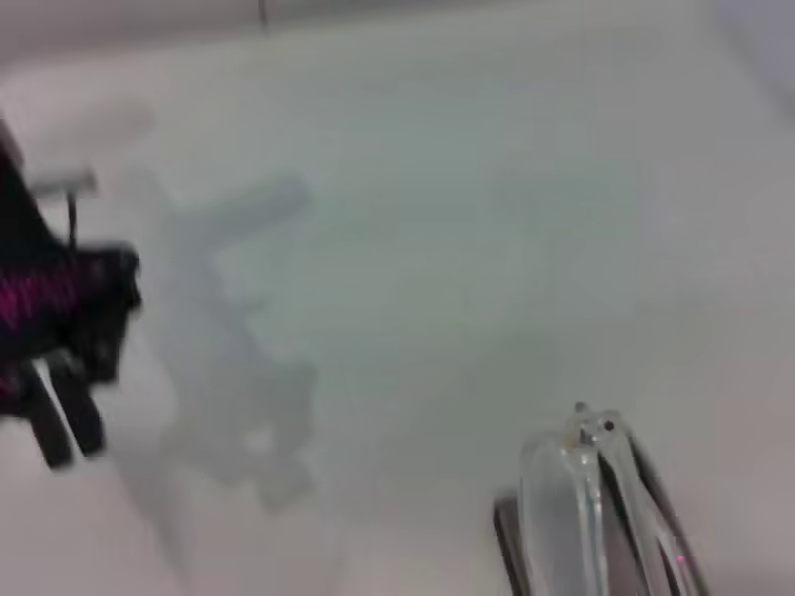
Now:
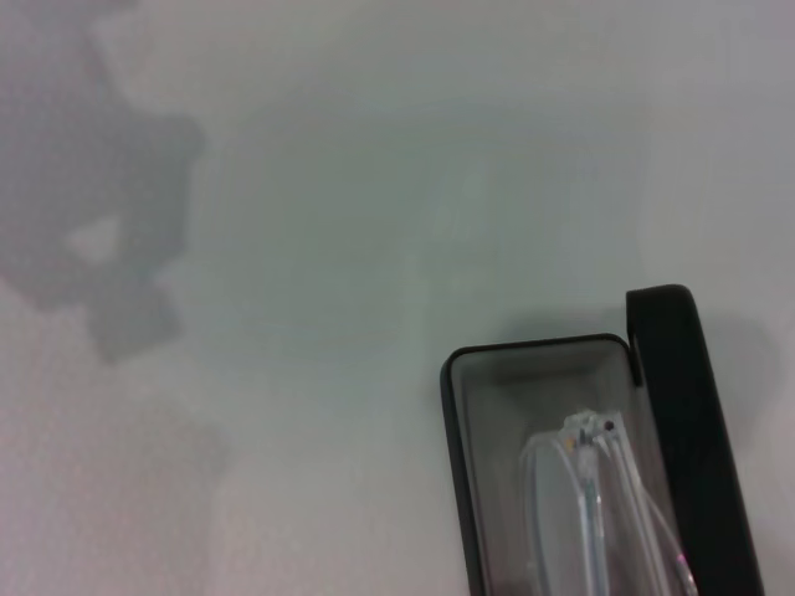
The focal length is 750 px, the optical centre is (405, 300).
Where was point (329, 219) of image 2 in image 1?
[409, 450]
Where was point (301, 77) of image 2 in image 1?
[383, 365]
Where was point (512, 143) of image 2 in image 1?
[526, 386]
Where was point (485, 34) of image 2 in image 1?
[499, 321]
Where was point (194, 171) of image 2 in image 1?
[321, 431]
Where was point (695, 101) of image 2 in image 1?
[651, 343]
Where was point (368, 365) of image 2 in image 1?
[445, 544]
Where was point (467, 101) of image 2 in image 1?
[492, 364]
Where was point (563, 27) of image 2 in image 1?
[550, 310]
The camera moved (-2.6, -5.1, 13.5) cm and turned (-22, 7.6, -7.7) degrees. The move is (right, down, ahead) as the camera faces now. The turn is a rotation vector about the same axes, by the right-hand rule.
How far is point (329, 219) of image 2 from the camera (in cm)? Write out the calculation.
Match in image 1: (409, 450)
Lens distortion: small
Corrected for the turn = (409, 450) rotated by (22, -7.6, 7.7) degrees = (307, 151)
Shift in y = 151 - 219 = -68 px
Pixels from centre = 151 - 300 = -149 px
Depth = (focal length * move down - pixels from centre * move ahead) / shift = (750 * (-5.1) - (-149) * 13.5) / (-68) = (-3825 - (-2011.5)) / (-68) = -1813.5 / (-68) = 26.7 cm
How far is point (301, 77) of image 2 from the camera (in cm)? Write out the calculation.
Match in image 1: (383, 365)
Lens distortion: small
Corrected for the turn = (383, 365) rotated by (22, -7.6, 7.7) degrees = (290, 58)
Shift in y = 58 - 77 = -19 px
Pixels from centre = 58 - 300 = -242 px
Depth = (focal length * move down - pixels from centre * move ahead) / shift = (750 * (-5.1) - (-242) * 13.5) / (-19) = (-3825 - (-3267)) / (-19) = -558 / (-19) = 29.4 cm
